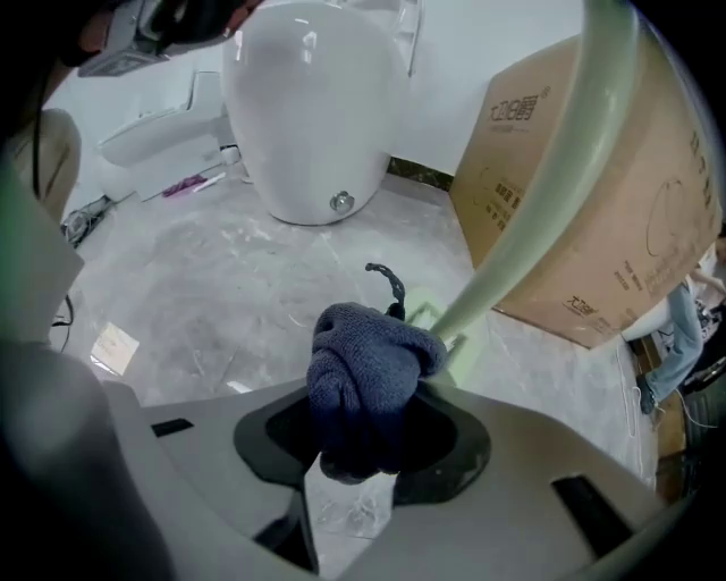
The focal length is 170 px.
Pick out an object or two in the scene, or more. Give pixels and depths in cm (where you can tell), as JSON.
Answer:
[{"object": "bunched cloth", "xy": [363, 376], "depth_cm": 6.4}, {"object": "brush handle", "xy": [533, 215]}]

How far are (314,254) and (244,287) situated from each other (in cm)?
15.1

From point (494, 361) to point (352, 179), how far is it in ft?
1.54

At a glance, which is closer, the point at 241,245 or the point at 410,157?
the point at 241,245

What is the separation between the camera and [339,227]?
1.373ft

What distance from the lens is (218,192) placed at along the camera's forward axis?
19.35 inches

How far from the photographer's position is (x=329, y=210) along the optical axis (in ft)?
1.25

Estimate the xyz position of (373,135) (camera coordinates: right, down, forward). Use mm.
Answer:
(21, -345, 300)

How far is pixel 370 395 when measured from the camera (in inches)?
2.49

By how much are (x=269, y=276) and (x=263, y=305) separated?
2.54 inches

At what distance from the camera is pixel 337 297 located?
0.945 feet

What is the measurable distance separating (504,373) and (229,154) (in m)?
1.53

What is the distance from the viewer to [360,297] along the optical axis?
0.968ft

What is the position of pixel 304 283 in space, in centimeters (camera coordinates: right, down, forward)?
(-10.6, -1.6, 29.6)

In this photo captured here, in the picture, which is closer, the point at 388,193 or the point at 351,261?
the point at 351,261

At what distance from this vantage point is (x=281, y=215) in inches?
14.96

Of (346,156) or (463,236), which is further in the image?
(463,236)

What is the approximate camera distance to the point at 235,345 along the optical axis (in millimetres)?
209
